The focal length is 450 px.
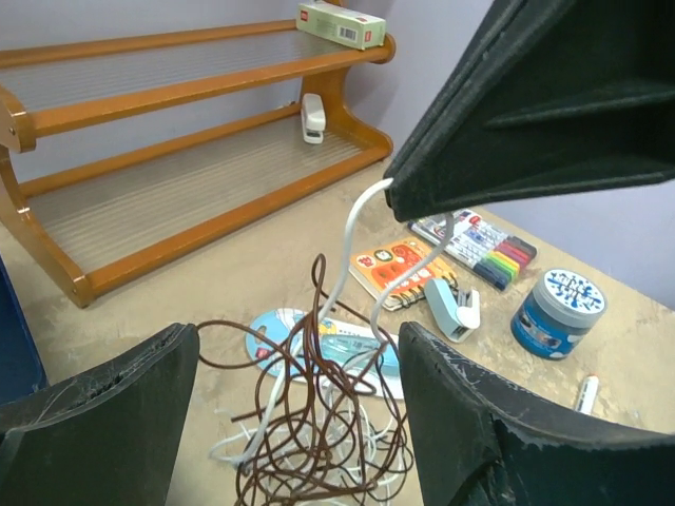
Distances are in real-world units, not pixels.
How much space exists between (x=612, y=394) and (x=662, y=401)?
5.5 cm

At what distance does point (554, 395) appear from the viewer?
1.415 ft

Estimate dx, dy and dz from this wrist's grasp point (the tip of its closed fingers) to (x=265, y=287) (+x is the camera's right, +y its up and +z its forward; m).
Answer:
(-0.061, -0.009, 0.314)

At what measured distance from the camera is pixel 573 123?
13.1 centimetres

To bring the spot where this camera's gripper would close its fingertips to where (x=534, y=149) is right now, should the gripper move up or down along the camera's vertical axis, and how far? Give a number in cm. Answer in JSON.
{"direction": "up", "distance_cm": 5.7}

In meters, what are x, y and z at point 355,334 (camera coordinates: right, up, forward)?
(0.016, -0.076, 0.423)

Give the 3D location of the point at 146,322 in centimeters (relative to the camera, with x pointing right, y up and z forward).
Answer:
(-17.3, -6.2, 40.0)

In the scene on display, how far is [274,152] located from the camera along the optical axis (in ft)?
2.201

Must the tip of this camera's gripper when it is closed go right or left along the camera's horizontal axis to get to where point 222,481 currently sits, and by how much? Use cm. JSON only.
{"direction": "left", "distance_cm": 6.8}

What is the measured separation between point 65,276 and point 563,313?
449mm

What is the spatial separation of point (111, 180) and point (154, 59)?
152mm

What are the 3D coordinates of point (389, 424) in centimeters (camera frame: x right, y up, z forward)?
(4.2, -14.1, 37.3)

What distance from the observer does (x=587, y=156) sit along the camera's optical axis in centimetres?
13.7

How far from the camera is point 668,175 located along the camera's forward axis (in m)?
0.127

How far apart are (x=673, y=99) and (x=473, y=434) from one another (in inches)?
4.04

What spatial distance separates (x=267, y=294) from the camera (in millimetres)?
455

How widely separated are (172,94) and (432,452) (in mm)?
390

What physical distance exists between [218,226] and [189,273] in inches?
2.43

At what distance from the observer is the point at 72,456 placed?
2.76 inches

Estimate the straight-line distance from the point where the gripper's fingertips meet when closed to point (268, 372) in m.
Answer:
0.255

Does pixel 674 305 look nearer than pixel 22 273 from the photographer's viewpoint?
No

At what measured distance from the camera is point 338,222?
1.865 feet

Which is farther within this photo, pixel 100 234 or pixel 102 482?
pixel 100 234

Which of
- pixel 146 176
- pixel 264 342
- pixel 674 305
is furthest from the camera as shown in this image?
pixel 674 305

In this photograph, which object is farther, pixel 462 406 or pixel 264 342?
pixel 264 342

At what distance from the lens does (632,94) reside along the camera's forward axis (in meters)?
0.122

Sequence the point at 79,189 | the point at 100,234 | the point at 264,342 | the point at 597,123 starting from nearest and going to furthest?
the point at 597,123, the point at 264,342, the point at 100,234, the point at 79,189
